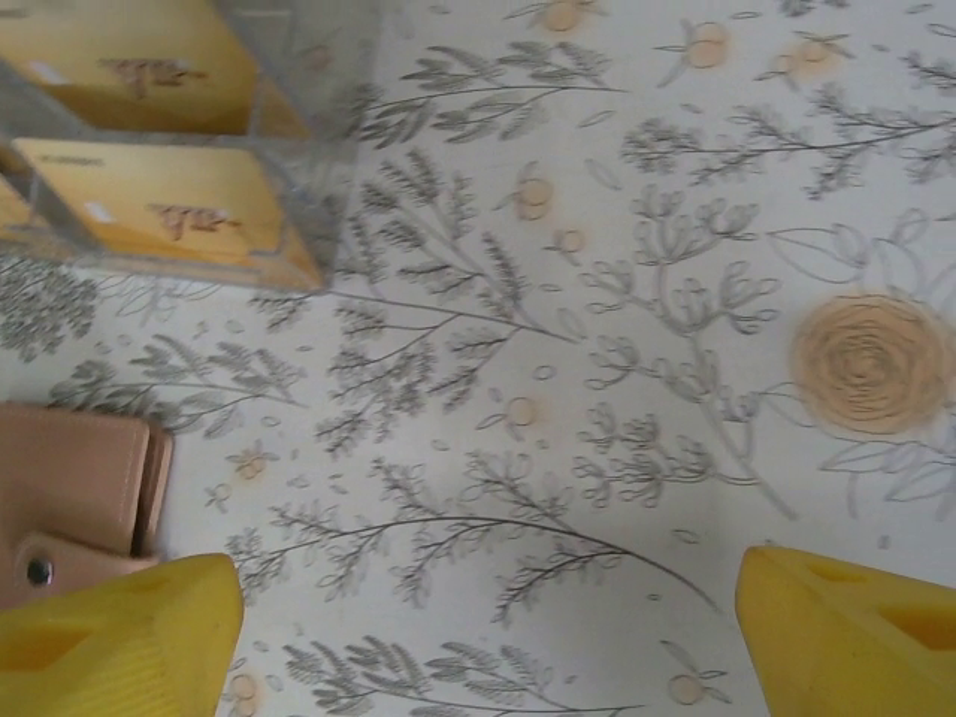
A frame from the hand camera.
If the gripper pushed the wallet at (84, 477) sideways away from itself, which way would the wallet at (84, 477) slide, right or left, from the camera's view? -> Left
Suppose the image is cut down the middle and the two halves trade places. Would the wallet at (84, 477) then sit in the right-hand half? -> Yes
